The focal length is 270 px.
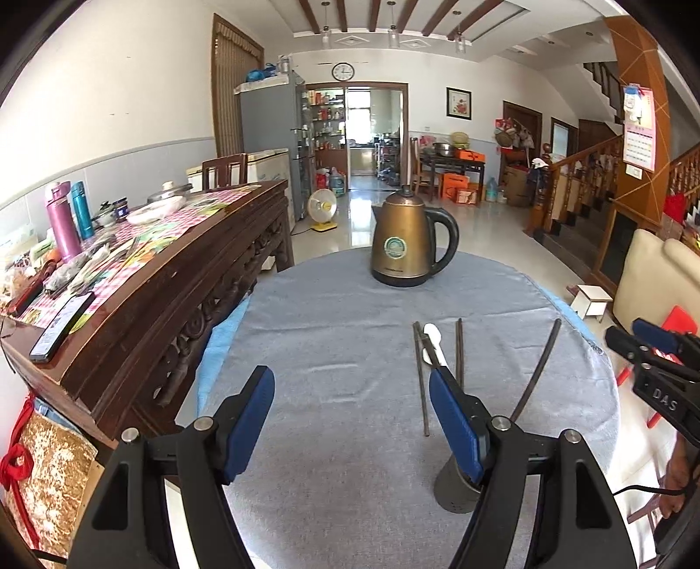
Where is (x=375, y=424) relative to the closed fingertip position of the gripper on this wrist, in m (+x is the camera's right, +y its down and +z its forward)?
(0.037, 0.138, 0.216)

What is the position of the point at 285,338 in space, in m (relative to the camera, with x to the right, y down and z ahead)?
(-0.123, 0.072, 0.502)

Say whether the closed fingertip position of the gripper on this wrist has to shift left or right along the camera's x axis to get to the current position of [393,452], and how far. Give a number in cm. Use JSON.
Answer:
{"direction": "right", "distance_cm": 5.8}

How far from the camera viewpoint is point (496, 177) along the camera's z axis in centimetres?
411.6

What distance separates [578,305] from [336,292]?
1.827 m

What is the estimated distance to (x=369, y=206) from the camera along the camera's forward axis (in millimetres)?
3566

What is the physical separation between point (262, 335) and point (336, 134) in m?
4.562

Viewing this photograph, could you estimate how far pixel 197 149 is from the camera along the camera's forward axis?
1.708 metres

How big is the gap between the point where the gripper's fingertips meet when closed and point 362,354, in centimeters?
34.1

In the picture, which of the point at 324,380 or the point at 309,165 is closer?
the point at 324,380

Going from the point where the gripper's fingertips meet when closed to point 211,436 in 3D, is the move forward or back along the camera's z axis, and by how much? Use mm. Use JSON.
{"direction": "back", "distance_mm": 63}

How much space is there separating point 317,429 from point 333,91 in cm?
493.8

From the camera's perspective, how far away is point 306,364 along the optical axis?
1.462 feet

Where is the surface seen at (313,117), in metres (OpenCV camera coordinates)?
(-0.610, -3.092, 3.756)

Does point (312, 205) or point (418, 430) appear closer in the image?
point (418, 430)

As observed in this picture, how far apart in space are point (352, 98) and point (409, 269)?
15.417ft

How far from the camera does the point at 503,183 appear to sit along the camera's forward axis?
415.2 centimetres

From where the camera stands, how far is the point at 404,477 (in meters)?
0.277

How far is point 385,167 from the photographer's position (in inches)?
180.79

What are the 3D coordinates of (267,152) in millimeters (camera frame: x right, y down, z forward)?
(-625, -1126, 1745)

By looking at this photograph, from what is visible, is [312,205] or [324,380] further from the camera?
[312,205]

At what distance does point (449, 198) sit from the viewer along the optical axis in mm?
3957

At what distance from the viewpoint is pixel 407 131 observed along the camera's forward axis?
3863mm

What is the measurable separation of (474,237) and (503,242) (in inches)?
13.93

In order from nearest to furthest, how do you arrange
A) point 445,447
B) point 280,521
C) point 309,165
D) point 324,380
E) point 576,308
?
1. point 280,521
2. point 445,447
3. point 324,380
4. point 576,308
5. point 309,165

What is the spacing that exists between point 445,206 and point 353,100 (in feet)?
8.323

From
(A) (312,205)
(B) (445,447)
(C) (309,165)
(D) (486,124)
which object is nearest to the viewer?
(B) (445,447)
